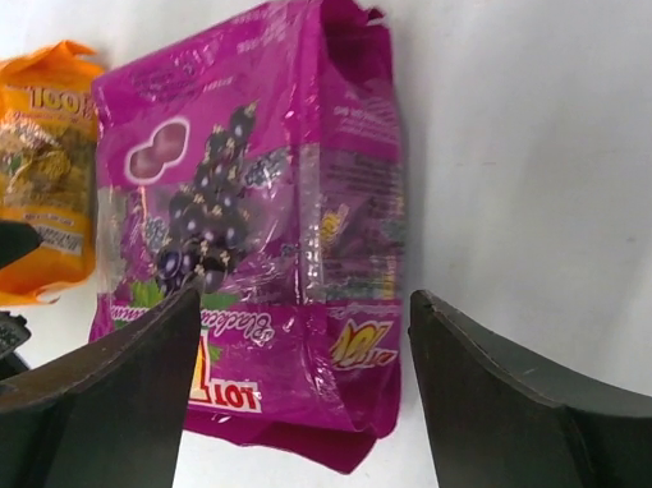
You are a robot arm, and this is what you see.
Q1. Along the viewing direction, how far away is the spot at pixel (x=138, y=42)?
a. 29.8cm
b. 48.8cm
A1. a.

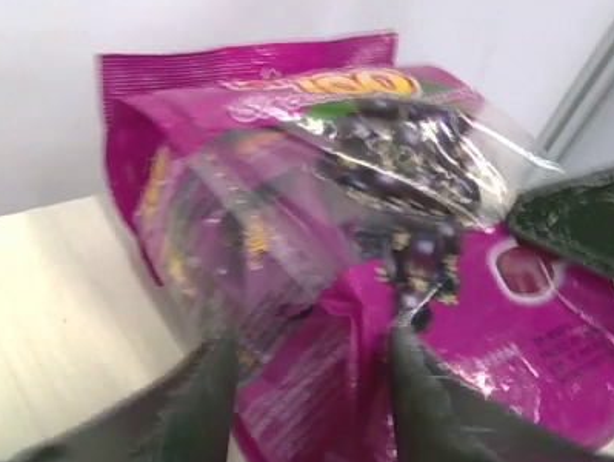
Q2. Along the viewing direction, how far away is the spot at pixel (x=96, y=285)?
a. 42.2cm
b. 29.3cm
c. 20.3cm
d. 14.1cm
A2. c.

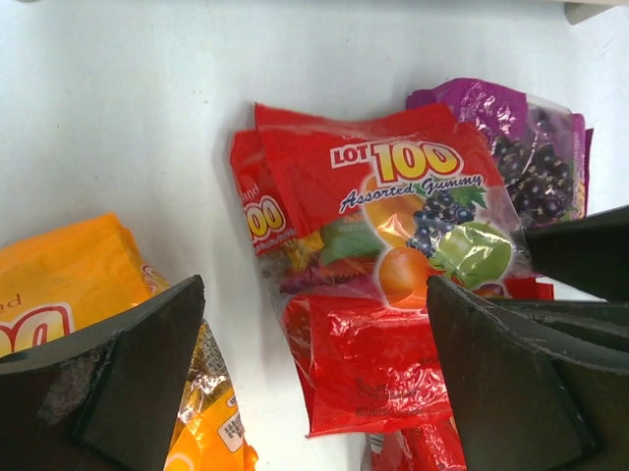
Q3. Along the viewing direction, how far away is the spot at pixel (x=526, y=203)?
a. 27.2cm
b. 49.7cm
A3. a.

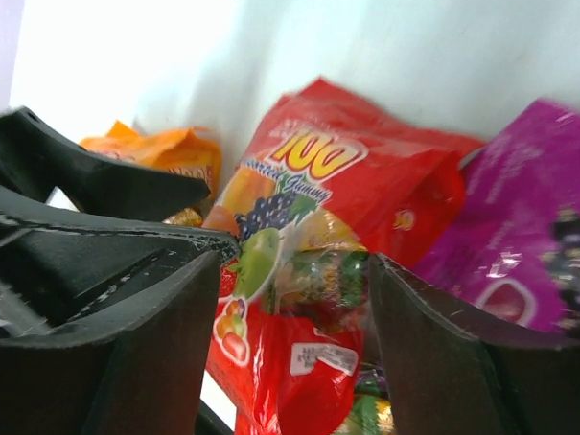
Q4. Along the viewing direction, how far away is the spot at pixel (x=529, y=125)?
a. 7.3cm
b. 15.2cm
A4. b.

